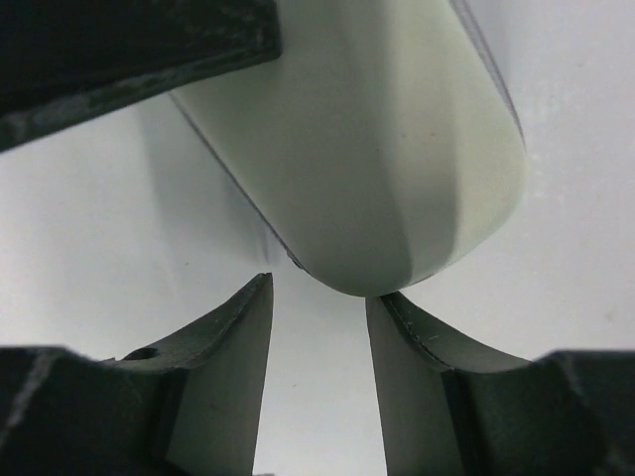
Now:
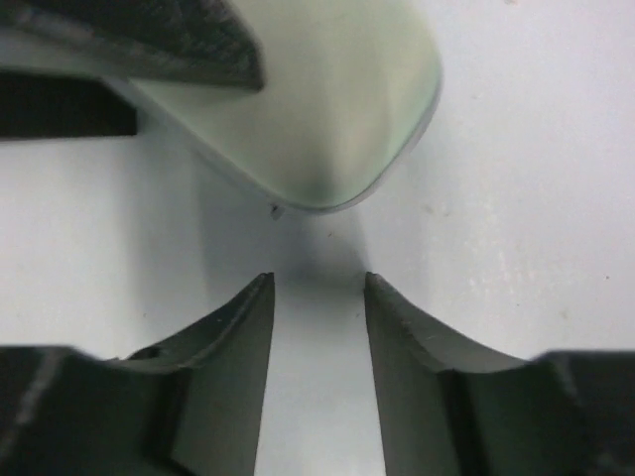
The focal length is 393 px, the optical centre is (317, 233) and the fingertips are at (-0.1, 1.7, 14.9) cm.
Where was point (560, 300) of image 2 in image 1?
[609, 305]
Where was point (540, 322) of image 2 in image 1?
[581, 323]
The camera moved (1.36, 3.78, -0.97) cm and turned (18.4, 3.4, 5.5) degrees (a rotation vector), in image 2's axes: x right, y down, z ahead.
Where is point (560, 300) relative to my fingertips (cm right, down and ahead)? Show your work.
In image 1: (609, 305)
Lens distortion: small
With the camera's turn undone = (609, 305) rotated by (-18.4, -3.4, -5.5) degrees = (614, 411)
Parallax in y = 411 - 300 = 111 px
Pixels from centre = 411 - 233 = 178 px
Depth = (focal length * move down - pixels from centre * move ahead) / parallax = (393 * 3.78 - 178 * (-0.97)) / 111 = (1485.54 - (-172.66)) / 111 = 1658.2 / 111 = 14.9 cm
Right of the camera ≈ 9.3 cm
Down from the camera ≈ 2.7 cm
Offset = (right, down, depth) - fingertips = (9.3, 2.7, 14.9) - (-0.1, 1.7, 14.9) = (9.4, 1.0, 0.0) cm
Between the fingers? no
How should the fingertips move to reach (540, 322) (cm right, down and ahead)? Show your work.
In image 1: (581, 323)
Lens distortion: small
With the camera's turn undone = (581, 323) rotated by (-18.4, -3.4, -5.5) degrees = (592, 436)
Parallax in y = 436 - 322 = 114 px
Pixels from centre = 436 - 233 = 203 px
Depth = (focal length * move down - pixels from centre * move ahead) / parallax = (393 * 3.78 - 203 * (-0.97)) / 114 = (1485.54 - (-196.91)) / 114 = 1682.45 / 114 = 14.8 cm
Right of the camera ≈ 8.5 cm
Down from the camera ≈ 3.5 cm
Offset = (right, down, depth) - fingertips = (8.5, 3.5, 14.8) - (-0.1, 1.7, 14.9) = (8.6, 1.8, -0.1) cm
Between the fingers? no
